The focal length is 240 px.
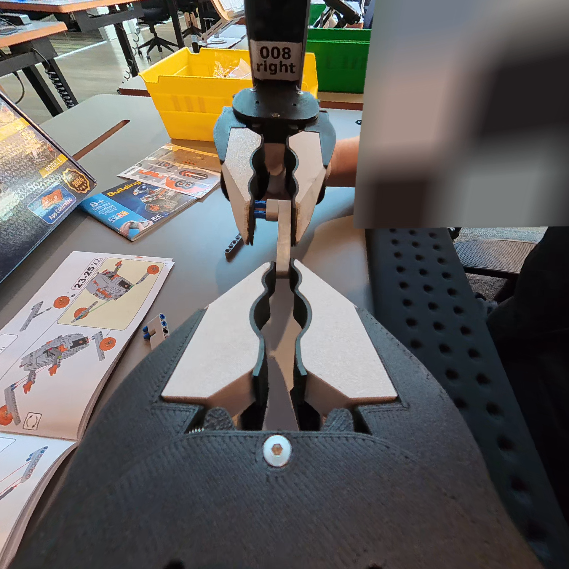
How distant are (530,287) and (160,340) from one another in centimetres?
36.7

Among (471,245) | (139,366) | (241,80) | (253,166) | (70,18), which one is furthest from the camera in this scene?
(70,18)

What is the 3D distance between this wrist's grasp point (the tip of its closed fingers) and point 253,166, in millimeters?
82

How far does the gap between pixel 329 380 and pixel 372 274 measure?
22.4cm

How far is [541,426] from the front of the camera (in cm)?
20.8

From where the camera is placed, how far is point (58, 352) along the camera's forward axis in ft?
0.690

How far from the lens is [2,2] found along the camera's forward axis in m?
1.460

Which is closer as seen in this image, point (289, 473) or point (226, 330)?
point (289, 473)

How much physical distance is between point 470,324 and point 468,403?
73 mm

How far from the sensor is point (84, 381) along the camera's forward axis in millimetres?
192

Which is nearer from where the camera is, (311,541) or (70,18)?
(311,541)

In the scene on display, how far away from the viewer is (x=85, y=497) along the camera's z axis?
47 mm

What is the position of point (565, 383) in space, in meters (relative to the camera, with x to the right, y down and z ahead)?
(0.234, 0.083, 0.199)

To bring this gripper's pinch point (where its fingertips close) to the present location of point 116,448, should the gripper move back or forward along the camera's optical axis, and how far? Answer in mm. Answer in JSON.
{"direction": "back", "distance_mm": 99}

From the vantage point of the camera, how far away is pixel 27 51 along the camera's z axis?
1.395 m

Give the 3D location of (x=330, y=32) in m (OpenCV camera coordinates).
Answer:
(0.141, -0.770, 0.728)

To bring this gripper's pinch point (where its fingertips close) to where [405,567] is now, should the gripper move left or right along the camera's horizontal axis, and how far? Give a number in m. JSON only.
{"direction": "right", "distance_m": 0.019}

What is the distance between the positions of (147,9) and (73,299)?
530.8 cm

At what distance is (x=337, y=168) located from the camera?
0.294 m

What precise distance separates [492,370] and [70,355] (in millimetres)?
356

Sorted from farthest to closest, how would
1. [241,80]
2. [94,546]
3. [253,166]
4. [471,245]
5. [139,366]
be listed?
[471,245] → [241,80] → [253,166] → [139,366] → [94,546]

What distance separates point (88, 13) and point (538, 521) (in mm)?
3052

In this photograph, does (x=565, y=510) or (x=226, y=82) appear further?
(x=226, y=82)

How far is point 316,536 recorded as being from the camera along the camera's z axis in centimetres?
4.0

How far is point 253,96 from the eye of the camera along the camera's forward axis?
20.2 cm

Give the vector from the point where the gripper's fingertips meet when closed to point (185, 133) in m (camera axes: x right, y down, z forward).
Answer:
(-0.194, -0.283, 0.318)

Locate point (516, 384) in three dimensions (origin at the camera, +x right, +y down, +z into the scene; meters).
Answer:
(0.231, 0.099, 0.237)
